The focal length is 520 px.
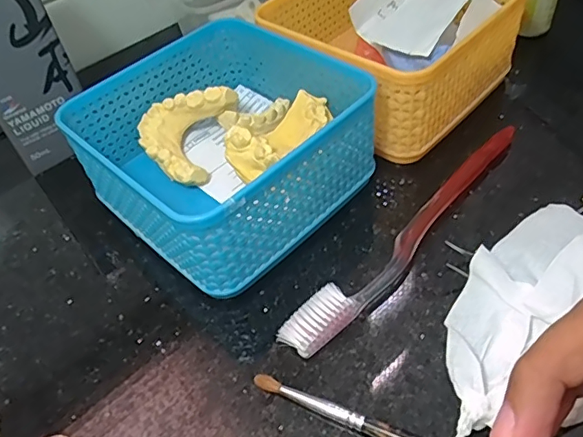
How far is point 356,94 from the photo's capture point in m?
0.282

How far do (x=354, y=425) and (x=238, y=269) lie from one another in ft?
0.288

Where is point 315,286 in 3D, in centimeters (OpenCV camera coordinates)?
(1.2, 3.4, 26.1)

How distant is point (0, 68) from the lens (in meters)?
0.294

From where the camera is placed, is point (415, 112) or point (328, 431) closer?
point (328, 431)

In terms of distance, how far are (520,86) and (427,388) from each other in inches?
13.06

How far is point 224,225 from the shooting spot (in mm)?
225

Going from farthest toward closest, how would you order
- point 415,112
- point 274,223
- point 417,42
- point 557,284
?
1. point 417,42
2. point 415,112
3. point 274,223
4. point 557,284

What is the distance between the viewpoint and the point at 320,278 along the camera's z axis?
0.263 metres

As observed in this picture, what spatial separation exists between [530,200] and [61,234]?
0.878 feet

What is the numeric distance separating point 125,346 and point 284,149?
0.135 metres

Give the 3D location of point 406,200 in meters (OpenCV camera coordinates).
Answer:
(0.066, -0.010, 0.293)

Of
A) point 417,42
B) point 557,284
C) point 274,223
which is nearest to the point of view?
point 557,284

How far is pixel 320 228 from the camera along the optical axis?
11.18 inches

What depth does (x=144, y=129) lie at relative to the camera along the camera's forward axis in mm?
311

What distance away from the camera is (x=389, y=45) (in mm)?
323

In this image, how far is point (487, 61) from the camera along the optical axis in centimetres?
31.3

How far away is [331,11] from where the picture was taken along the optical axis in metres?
0.380

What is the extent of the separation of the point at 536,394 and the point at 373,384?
0.317ft

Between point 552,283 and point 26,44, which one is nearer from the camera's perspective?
point 552,283

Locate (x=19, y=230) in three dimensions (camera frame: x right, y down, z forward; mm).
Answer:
(-162, 7, 308)

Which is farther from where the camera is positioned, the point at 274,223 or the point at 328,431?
the point at 274,223

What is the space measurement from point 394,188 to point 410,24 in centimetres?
11.1
